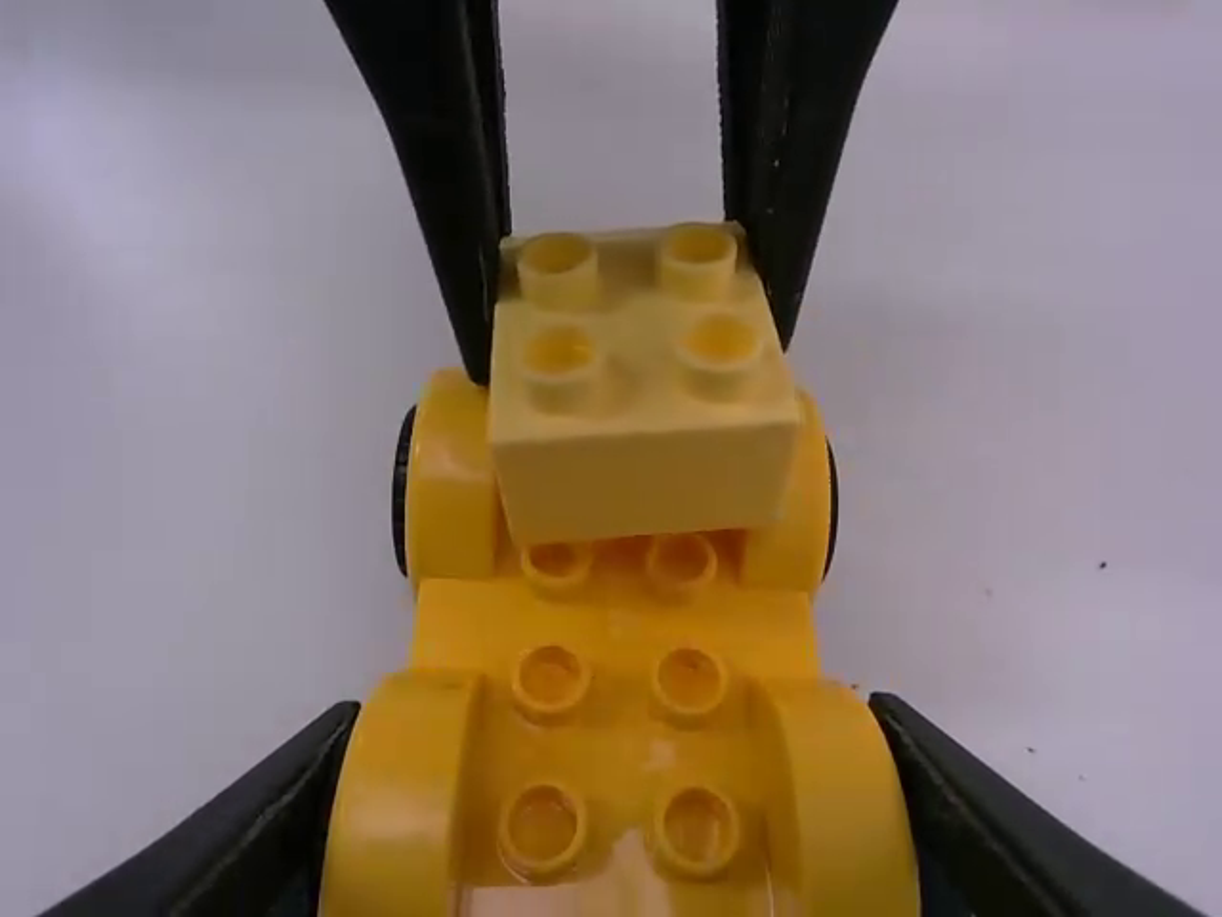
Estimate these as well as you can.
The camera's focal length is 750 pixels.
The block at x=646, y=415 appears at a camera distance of 8 cm.
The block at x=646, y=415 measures 3 cm across.
